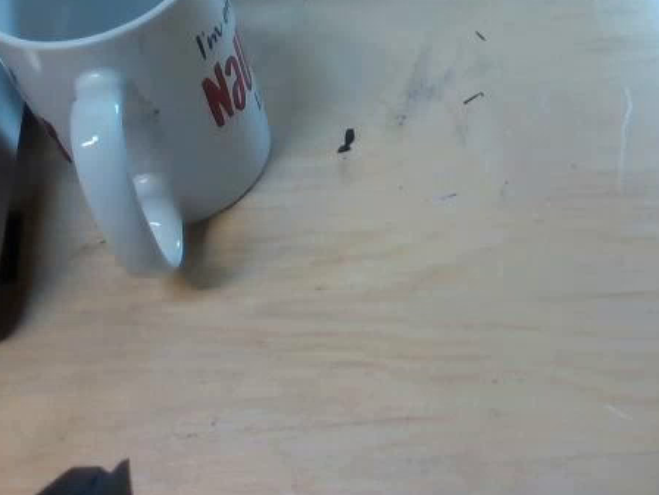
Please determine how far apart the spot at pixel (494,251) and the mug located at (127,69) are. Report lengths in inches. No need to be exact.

6 inches

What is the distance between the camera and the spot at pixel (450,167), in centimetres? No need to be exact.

36 centimetres

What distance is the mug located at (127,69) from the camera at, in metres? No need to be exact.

0.30 metres

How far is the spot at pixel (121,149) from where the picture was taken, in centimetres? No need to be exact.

29 centimetres

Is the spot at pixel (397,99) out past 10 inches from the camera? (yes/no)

yes

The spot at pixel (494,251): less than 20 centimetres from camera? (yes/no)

no

